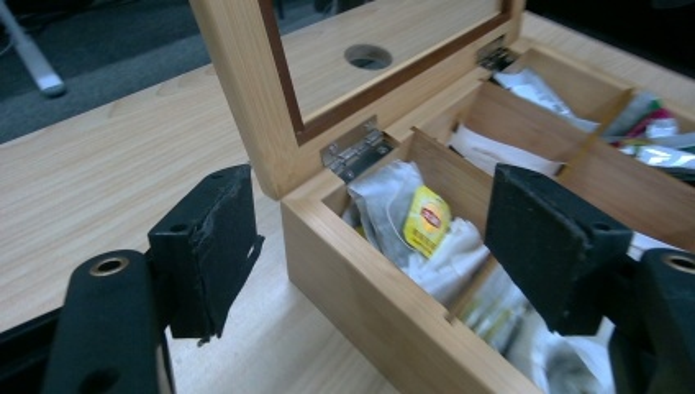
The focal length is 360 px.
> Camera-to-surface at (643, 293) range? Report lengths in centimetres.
Approx. 6.4 centimetres
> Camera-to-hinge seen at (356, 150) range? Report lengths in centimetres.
Approx. 17.2 centimetres
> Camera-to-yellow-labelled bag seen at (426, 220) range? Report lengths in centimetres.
Approx. 17.4 centimetres
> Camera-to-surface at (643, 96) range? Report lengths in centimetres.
Approx. 22.2 centimetres
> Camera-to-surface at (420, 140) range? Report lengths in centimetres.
Approx. 18.2 centimetres
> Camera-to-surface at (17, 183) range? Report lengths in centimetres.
Approx. 23.3 centimetres
